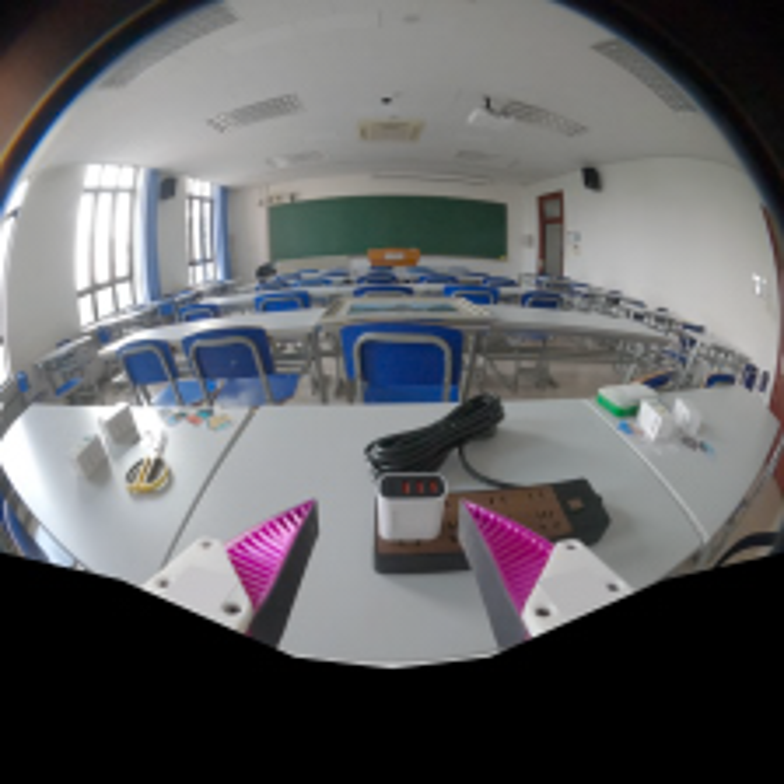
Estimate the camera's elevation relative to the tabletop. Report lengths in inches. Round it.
It's 9 in up.
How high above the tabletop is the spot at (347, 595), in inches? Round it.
Its height is 0 in.
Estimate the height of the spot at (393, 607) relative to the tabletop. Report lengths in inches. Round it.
Its height is 0 in.
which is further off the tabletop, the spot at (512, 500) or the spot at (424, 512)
The spot at (424, 512) is higher.
